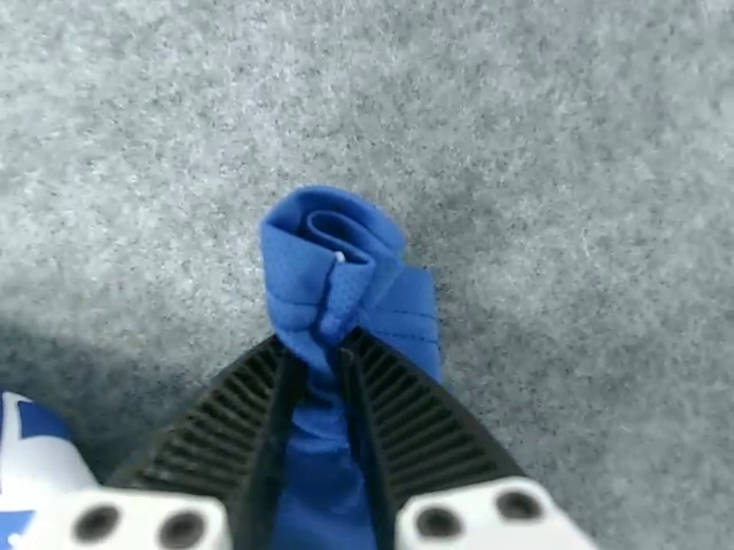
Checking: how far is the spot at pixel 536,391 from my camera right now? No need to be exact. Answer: about 148 millimetres
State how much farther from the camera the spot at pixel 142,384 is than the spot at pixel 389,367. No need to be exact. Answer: about 43 millimetres
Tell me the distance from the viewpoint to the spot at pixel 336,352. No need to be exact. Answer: about 125 millimetres
